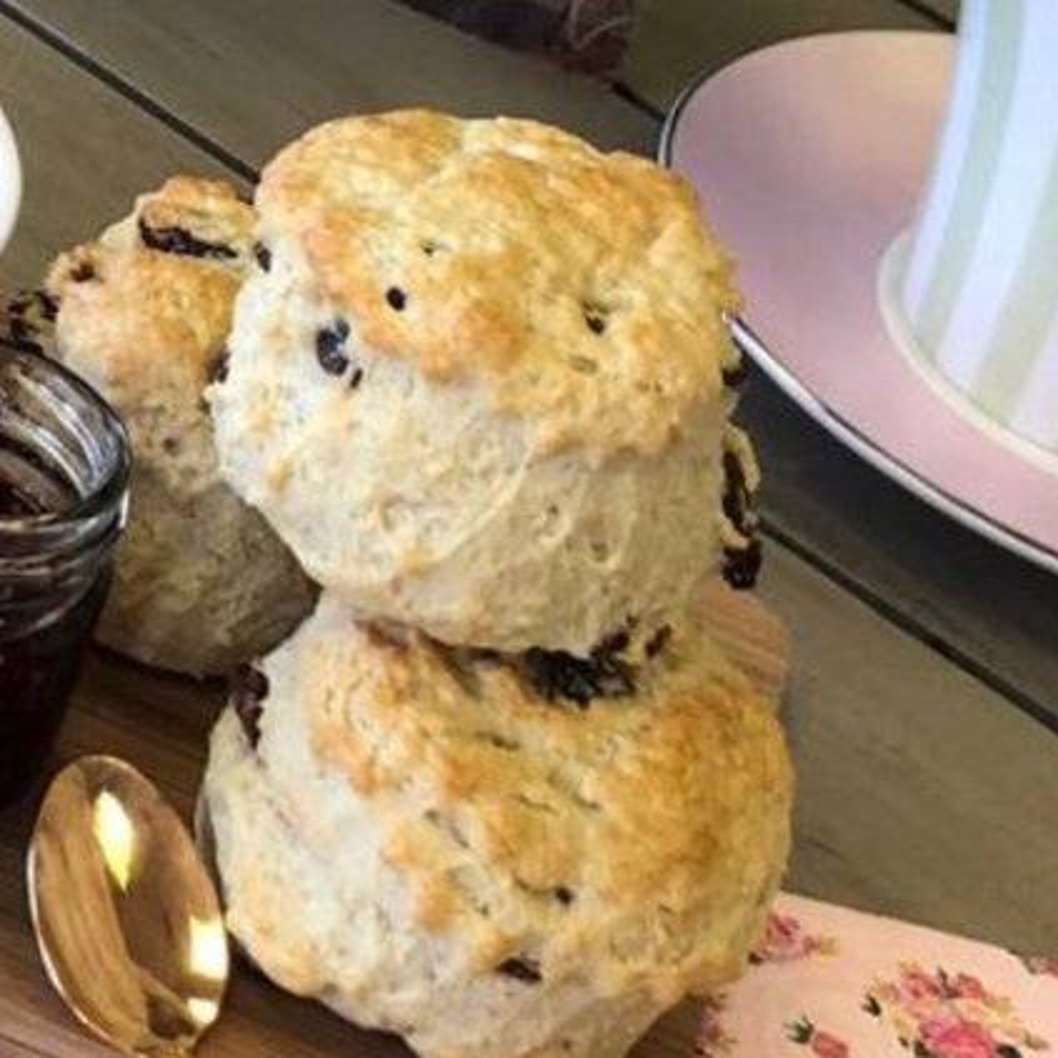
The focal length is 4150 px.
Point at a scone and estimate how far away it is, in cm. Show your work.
Location: (496, 841)
Opposite edges: (211, 816), (781, 861)
Size in pixels = √((781 - 211)² + (861 - 816)²) = 572 px
Actual size ≈ 6.6 cm
Distance = focal length × actual size / size in pixels = 4150 × 6.6 / 572 = 47.9 cm
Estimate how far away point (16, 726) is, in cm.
49.2
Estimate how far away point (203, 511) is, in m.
0.512
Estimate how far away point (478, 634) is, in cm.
47.4
